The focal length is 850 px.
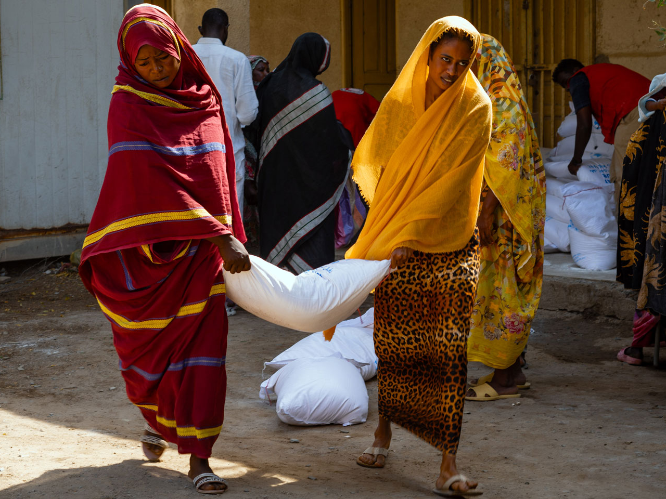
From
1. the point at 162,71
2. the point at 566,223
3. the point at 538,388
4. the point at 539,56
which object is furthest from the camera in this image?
the point at 539,56

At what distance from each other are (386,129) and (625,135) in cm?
353

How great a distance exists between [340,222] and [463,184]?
3.38 meters

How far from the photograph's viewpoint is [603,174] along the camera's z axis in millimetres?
7078

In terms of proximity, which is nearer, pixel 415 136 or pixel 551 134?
pixel 415 136

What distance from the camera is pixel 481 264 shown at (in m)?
4.37

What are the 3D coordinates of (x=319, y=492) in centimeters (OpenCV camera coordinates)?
(-5, 92, 319)

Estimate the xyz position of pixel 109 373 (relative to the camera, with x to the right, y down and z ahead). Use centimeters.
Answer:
(-131, 73, 492)

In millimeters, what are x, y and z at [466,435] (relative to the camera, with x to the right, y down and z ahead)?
(618, 861, 3937)

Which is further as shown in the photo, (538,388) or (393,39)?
(393,39)

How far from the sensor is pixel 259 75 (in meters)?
6.61

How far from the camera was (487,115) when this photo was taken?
3.30 meters

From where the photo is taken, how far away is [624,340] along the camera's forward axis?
583cm

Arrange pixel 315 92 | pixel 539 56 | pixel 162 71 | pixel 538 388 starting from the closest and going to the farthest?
pixel 162 71 → pixel 538 388 → pixel 315 92 → pixel 539 56

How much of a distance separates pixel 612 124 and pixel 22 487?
537cm

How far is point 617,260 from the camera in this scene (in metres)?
5.19

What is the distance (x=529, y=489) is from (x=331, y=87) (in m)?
7.17

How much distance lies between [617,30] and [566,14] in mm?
541

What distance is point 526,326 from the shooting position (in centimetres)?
444

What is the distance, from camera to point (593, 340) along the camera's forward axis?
583 cm

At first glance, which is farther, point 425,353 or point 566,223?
point 566,223

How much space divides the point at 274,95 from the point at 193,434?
11.0 ft

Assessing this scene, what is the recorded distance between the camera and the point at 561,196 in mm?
7119
